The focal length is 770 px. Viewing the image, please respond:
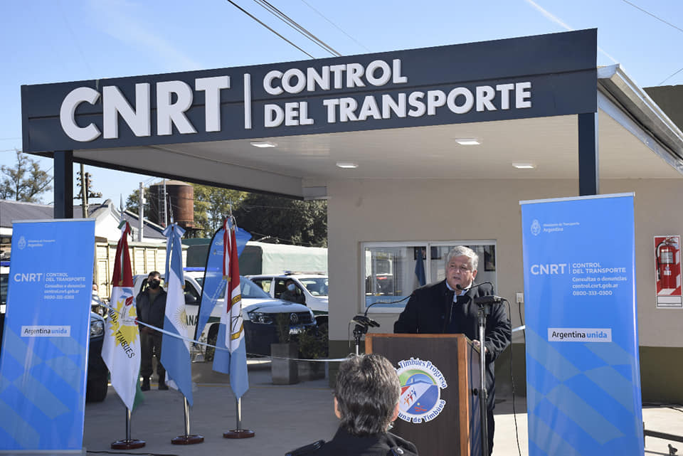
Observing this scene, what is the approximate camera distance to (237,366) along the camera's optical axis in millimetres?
8398

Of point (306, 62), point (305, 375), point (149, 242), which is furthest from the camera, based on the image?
point (149, 242)

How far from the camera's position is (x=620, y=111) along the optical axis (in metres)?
6.64

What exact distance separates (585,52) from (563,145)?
215 centimetres

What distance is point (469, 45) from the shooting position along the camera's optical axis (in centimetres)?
614

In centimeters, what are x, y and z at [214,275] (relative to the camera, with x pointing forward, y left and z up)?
(907, 150, -56)

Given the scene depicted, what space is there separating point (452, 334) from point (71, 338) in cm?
347

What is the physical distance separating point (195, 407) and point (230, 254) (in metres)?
3.33

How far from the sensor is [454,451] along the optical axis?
5.29 metres

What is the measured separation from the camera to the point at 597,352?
5270 mm

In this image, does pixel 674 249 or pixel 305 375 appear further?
pixel 305 375

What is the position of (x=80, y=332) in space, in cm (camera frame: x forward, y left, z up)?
(678, 230, -92)

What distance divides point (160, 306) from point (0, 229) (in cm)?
2341

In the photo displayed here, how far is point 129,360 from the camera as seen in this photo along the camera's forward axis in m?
7.95

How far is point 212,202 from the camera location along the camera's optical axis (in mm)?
60625

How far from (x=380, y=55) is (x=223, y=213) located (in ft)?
172

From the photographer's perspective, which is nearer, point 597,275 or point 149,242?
point 597,275

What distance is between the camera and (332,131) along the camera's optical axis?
6641 mm

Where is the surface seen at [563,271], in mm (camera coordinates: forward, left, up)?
(5445, -1577, -308)

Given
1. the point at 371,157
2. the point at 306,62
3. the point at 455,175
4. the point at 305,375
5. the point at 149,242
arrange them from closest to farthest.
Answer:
the point at 306,62, the point at 371,157, the point at 455,175, the point at 305,375, the point at 149,242

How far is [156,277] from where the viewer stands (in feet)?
40.2

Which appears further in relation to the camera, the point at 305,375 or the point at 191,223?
the point at 191,223

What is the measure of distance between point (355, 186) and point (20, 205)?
3207 centimetres
